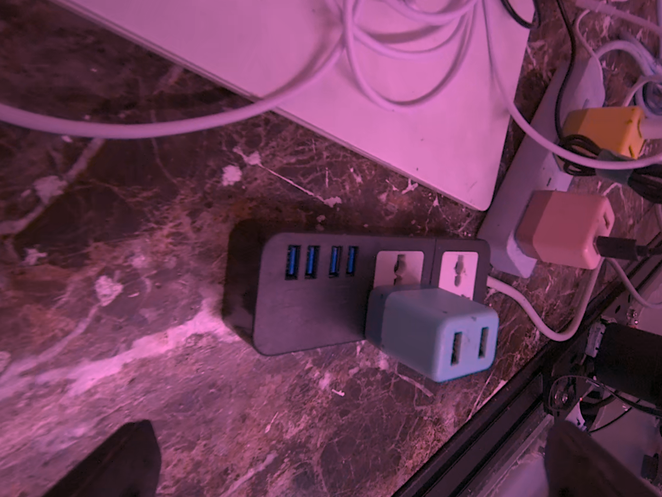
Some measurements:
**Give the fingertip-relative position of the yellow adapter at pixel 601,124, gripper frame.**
Travel 17.5 centimetres to the right, 1.8 centimetres up and 20.9 centimetres forward.

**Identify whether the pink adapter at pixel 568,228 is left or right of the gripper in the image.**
I'd say right.

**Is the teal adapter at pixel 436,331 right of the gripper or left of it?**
It's right for the teal adapter at pixel 436,331.

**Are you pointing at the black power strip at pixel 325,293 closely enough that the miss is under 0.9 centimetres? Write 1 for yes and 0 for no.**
0

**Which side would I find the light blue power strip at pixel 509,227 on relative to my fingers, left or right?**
Looks like right.

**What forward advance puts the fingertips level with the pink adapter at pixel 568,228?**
Roughly 14.9 centimetres.

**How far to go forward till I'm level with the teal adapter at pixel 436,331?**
Close to 5.7 centimetres.

